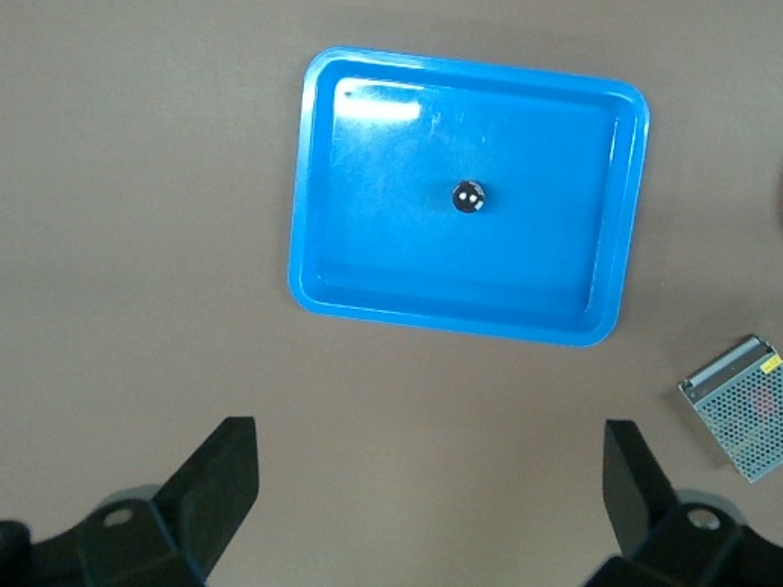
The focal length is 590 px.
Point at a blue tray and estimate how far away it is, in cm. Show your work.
Pixel: (396, 126)
Edges: (296, 175), (633, 218)
Size in pixels = √((633 - 296)² + (218 - 175)²) = 340 px
Real size ≈ 33.1 cm
Depth = focal length × real size / size in pixels = 590 × 33.1 / 340 = 57.4 cm
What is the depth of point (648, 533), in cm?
11.1
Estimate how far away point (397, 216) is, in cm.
60.6
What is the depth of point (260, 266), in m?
0.614
